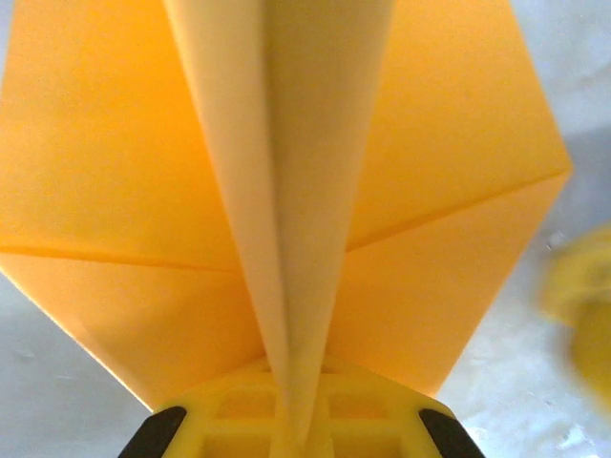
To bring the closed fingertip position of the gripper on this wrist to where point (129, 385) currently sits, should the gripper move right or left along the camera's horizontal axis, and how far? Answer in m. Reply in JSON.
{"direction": "left", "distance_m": 0.038}

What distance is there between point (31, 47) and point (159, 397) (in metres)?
0.073

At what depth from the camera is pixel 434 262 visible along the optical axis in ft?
0.319

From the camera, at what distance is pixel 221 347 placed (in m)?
0.085

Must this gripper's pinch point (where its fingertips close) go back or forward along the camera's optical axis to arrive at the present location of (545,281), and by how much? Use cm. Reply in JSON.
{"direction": "forward", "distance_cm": 2.1}

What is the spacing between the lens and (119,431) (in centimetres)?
8.6

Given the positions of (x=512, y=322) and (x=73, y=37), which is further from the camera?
(x=512, y=322)

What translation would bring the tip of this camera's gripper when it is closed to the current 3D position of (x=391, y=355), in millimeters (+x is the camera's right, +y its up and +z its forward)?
(24, 1, 9)

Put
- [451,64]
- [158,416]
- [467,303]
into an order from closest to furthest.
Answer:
[158,416] < [451,64] < [467,303]

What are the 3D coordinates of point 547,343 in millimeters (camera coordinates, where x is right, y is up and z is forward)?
(84, -37, 126)

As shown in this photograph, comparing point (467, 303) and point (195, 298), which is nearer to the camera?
point (195, 298)

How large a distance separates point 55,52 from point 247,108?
0.109ft

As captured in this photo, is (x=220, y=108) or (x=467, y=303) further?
(x=467, y=303)

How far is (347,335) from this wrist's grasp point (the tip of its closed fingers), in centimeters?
1.4

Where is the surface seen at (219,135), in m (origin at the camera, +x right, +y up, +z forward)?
(-0.015, 0.018, 0.071)

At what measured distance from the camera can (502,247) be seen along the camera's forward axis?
0.104 m

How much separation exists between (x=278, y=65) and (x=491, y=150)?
60mm

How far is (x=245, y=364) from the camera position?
82 millimetres

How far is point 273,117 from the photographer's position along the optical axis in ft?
0.211

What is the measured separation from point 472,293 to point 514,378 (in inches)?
1.81

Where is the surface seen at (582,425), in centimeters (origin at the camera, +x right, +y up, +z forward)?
(11.5, -7.8, 15.1)

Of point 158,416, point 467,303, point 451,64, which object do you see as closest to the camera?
point 158,416

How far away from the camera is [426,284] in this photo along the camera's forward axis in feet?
0.323

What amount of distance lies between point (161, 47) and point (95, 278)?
4.5cm

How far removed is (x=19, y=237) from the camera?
0.067m

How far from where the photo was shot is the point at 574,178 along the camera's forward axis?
0.105 m

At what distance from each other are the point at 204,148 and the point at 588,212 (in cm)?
11.2
